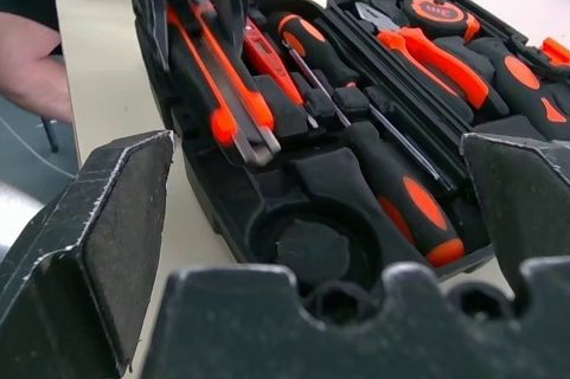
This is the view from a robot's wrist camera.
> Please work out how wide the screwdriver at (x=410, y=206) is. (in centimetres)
2.0 centimetres
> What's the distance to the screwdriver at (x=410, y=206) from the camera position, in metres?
0.217 metres
